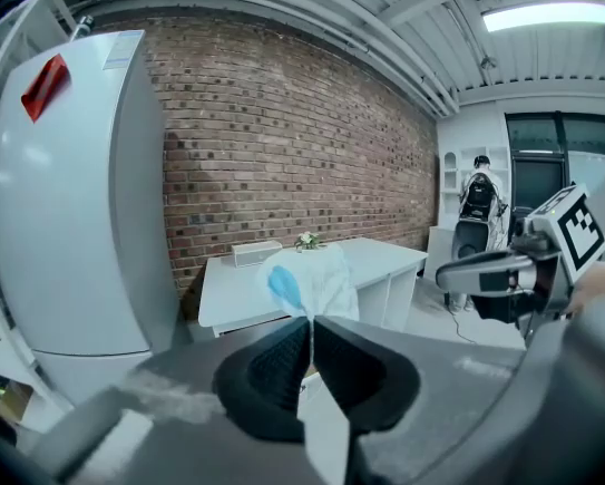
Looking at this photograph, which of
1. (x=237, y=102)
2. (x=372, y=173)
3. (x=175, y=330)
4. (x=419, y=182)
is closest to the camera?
(x=175, y=330)

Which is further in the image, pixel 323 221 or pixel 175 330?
pixel 323 221

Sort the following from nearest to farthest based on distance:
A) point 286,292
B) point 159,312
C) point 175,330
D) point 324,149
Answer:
point 286,292, point 159,312, point 175,330, point 324,149

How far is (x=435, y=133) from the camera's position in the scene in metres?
1.945

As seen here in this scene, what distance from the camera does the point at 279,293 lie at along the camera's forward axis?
0.388ft

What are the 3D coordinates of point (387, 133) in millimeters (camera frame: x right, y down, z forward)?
(855, -1091, 1379)

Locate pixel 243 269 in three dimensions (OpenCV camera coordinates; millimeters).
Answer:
(-275, 127, 761)

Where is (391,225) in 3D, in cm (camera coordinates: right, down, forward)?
(95.2, -17.0, 166.0)

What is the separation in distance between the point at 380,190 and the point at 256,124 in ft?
3.988

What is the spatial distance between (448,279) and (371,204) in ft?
4.690

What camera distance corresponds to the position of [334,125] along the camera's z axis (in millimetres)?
1093

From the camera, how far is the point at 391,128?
1.403m

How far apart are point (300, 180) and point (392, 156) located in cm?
113.6

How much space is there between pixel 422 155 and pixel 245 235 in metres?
2.407

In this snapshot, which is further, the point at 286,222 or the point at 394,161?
the point at 394,161

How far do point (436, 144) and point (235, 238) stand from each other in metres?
3.136

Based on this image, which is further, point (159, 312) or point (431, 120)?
point (431, 120)

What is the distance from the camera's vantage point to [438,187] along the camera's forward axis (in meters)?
2.189

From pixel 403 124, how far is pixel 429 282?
205.0cm

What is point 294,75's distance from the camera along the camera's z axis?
85.5 centimetres

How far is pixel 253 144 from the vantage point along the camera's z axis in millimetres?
872

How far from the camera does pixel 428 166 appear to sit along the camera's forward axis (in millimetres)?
1917

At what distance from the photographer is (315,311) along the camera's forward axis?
4.40 inches
